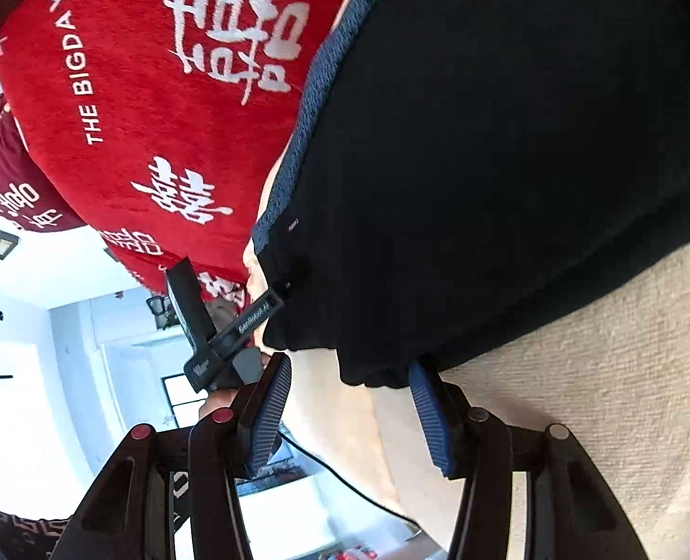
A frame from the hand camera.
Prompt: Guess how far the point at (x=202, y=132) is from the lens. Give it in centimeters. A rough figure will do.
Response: 36 centimeters.

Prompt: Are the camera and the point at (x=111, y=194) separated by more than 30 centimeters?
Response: Yes.

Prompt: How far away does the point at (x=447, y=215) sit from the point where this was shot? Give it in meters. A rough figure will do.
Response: 0.10 meters.

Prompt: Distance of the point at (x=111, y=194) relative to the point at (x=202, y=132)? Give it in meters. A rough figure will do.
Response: 0.33 meters.

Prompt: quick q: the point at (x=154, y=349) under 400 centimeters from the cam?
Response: Yes.

